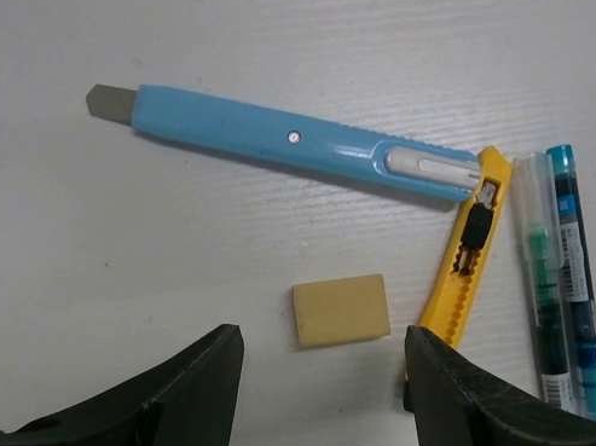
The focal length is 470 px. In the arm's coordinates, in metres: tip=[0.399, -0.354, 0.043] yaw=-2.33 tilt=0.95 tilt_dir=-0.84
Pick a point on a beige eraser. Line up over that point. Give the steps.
Beige eraser: pixel (343, 310)
Where the gripper would land: (319, 333)
Gap right in the picture ≈ 0.009 m
Gap up in the picture ≈ 0.008 m
Picture right, in the arm's axes = (cos(yaw), sin(yaw)) = (cos(-2.33), sin(-2.33)) = (-0.688, -0.725)
Picture up, in the arm's axes = (-sin(yaw), cos(yaw)) = (0.725, -0.688)
Move = gap right × picture right + gap up × picture up = 0.009 × (-0.688, -0.725) + 0.008 × (0.725, -0.688) = (0.000, -0.012) m
New position = tip + move = (0.399, -0.354) + (0.000, -0.012) = (0.399, -0.366) m
Distance to move = √(0.000² + (-0.012)²) = 0.012 m
Lined up to begin with (within 0.02 m)? 0.012 < 0.02, so yes
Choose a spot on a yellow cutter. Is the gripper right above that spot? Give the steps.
Yellow cutter: pixel (446, 313)
Where the gripper would land: (319, 333)
Gap right in the picture ≈ 0.048 m
Gap up in the picture ≈ 0.006 m
Picture right, in the arm's axes = (cos(yaw), sin(yaw)) = (cos(-2.33), sin(-2.33)) = (-0.688, -0.725)
Picture up, in the arm's axes = (-sin(yaw), cos(yaw)) = (0.725, -0.688)
Move = gap right × picture right + gap up × picture up = 0.048 × (-0.688, -0.725) + 0.006 × (0.725, -0.688) = (-0.029, -0.039) m
New position = tip + move = (0.399, -0.354) + (-0.029, -0.039) = (0.370, -0.393) m
Distance to move = √((-0.029)² + (-0.039)²) = 0.049 m
Lined up (within 0.02 m)? 0.049 ≥ 0.02, so no
